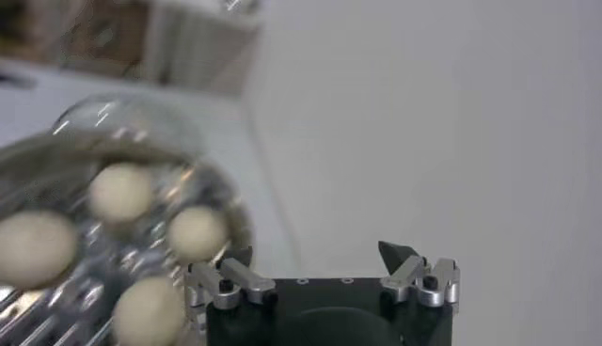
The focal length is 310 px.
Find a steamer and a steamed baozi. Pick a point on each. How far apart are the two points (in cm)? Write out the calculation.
Steamer: at (57, 151), depth ≈ 36.7 cm
Steamed baozi: at (120, 191), depth ≈ 38.9 cm
Offset in the image plane ≈ 8.0 cm
Depth offset = 38.9 - 36.7 = 2.2 cm
Straight-line distance = sqrt(offset in the image plane^2 + depth offset^2) = sqrt(8.0^2 + 2.2^2) = 8.3 cm
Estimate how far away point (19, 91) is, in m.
0.620
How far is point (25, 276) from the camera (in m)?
0.308
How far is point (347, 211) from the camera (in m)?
0.551
